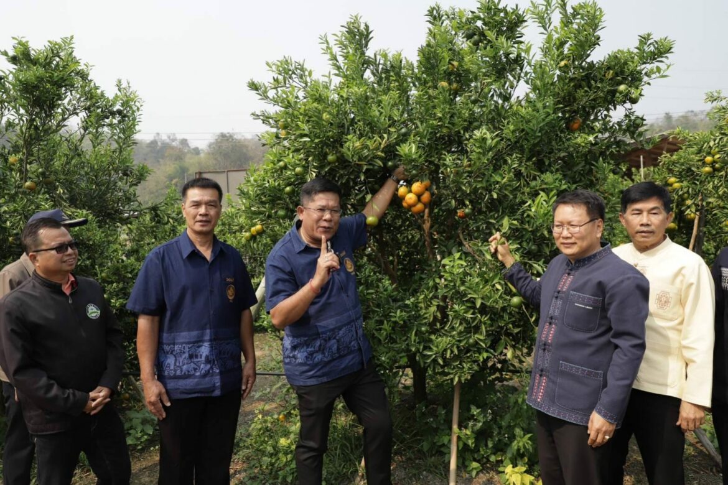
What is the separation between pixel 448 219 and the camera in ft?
10.9

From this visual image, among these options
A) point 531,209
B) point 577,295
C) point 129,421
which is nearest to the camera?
point 577,295

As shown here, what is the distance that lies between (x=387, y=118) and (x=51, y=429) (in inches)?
94.3

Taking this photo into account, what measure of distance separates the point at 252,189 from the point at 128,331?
1.81m

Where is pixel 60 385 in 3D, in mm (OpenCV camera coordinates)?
(-1529, 718, 2576)

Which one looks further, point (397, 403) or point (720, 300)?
point (397, 403)

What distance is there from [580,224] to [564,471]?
44.6 inches

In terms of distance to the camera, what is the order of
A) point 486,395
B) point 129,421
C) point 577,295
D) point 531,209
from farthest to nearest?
point 129,421 > point 486,395 > point 531,209 > point 577,295

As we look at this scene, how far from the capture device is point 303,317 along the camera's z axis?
2633mm

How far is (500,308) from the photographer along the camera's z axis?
2.89 metres

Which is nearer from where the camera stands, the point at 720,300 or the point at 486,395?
the point at 720,300

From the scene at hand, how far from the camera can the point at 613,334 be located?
2205 millimetres

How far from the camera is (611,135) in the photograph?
320cm

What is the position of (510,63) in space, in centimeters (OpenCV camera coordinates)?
(91, -112, 320)

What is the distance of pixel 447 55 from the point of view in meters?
3.12

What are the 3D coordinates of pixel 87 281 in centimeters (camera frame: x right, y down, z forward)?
(-154, 22, 286)

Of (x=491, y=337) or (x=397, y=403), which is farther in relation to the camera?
(x=397, y=403)

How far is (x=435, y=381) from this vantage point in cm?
400

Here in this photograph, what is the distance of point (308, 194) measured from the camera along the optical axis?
2.61 m

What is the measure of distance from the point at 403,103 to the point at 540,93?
0.80 meters

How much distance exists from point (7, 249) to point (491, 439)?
12.6 feet

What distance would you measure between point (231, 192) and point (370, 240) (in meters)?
21.2

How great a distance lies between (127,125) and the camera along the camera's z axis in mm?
4719
